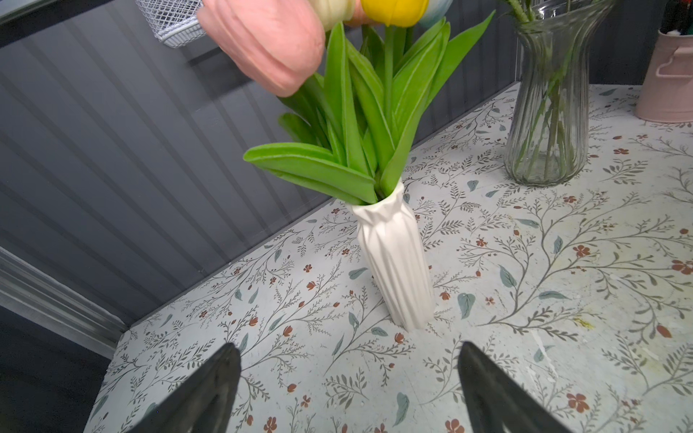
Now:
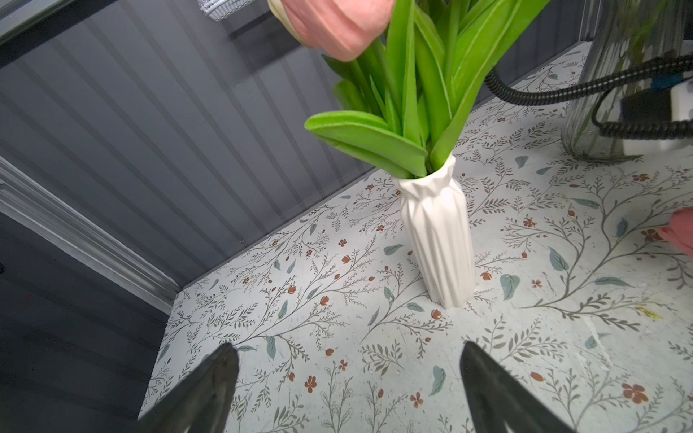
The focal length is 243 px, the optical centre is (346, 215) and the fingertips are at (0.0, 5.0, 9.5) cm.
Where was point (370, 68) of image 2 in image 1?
[316, 102]
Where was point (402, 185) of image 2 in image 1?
[355, 211]
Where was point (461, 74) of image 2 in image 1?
[400, 110]
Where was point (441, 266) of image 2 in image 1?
[399, 289]
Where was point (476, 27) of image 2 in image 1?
[410, 69]
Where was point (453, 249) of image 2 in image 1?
[409, 272]
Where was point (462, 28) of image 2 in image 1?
[397, 70]
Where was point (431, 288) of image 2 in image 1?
[393, 311]
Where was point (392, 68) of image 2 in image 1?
[331, 104]
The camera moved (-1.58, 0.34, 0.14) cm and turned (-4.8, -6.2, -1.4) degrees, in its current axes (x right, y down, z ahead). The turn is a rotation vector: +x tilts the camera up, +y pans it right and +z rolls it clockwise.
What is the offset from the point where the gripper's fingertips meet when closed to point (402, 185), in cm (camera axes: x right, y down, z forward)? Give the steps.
Same point in image 1: (355, 211)
Lens distortion: small
Without the rotation = (355, 211) rotated by (4.8, 6.2, 1.4) degrees = (382, 191)
Shift in x = 382 − 402 = -20 px
Pixels from centre = 382 − 346 = 36 px
Depth = (focal length × move right − pixels from centre × move ahead) ÷ shift = (243 × (-1.58) − 36 × 0.14) ÷ (-20) = (-383.94 − 5.04) ÷ (-20) = -388.98 ÷ (-20) = 19.4 cm
Right of the camera = (x − centre x) × depth ÷ focal length = (402 − 346) × 19.4 ÷ 243 = 4.5 cm
Down from the camera = (y − centre y) × depth ÷ focal length = (185 − 215) × 19.4 ÷ 243 = -2.4 cm
Offset = (right, down, depth) − fingertips = (4.5, -2.4, 19.4) − (0.0, 5.0, 9.5) = (4.5, -7.4, 9.9) cm
Is that point where the fingertips would close? no
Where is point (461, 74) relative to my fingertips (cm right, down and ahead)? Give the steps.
Same point in image 1: (400, 110)
Lens distortion: small
Without the rotation = (400, 110) rotated by (4.8, 6.2, 1.4) degrees = (434, 83)
Shift in x = 434 − 461 = -27 px
Pixels from centre = 434 − 346 = 88 px
Depth = (focal length × move right − pixels from centre × move ahead) ÷ shift = (243 × (-1.58) − 88 × 0.14) ÷ (-27) = (-383.94 − 12.32) ÷ (-27) = -396.26 ÷ (-27) = 14.7 cm
Right of the camera ≈ 6.9 cm
Down from the camera ≈ -8.0 cm
Offset = (right, down, depth) − fingertips = (6.9, -8.0, 14.7) − (0.0, 5.0, 9.5) = (6.9, -13.0, 5.2) cm
Is that point where the fingertips would close? no
